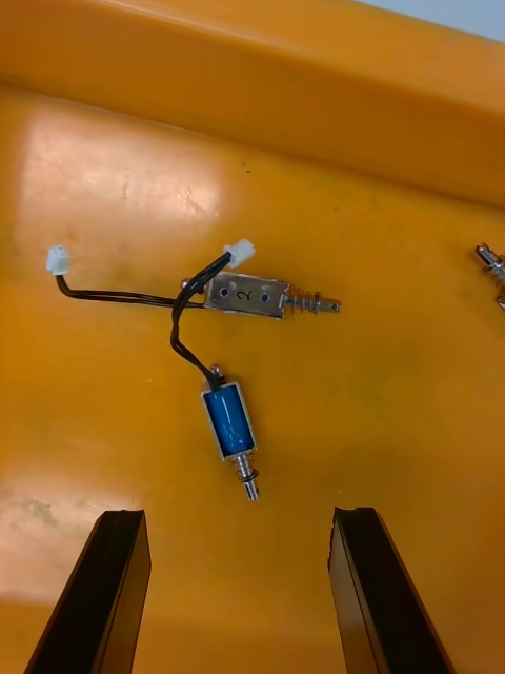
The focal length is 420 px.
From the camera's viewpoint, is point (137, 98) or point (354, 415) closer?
point (137, 98)

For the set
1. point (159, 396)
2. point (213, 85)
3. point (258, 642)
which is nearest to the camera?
point (213, 85)

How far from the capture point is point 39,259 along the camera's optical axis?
16.2 centimetres

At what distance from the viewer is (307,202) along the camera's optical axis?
16.2cm

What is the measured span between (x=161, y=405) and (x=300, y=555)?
0.094m

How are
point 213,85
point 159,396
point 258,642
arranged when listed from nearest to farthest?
point 213,85, point 159,396, point 258,642

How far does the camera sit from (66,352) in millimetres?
168

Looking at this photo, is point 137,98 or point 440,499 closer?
point 137,98

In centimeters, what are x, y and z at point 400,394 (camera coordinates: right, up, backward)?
(6.8, -2.9, -17.7)

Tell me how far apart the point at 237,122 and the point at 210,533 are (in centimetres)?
16.9

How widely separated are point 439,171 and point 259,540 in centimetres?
16.9

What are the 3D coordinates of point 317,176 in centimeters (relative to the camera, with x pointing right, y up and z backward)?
(2.9, 5.9, -16.1)

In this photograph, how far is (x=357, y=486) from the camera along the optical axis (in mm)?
183

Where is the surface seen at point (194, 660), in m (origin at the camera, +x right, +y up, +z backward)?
(-0.023, -0.159, -0.195)

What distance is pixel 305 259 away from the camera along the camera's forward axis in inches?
6.53

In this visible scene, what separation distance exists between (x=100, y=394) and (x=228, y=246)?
81 mm

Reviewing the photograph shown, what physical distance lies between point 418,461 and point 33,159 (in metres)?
0.202

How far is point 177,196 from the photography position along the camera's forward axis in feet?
0.524

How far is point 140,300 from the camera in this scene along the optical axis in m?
0.163

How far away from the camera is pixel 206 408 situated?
0.162 metres

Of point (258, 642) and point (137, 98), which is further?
point (258, 642)

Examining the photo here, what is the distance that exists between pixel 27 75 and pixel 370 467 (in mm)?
203

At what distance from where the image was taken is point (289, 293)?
0.160m
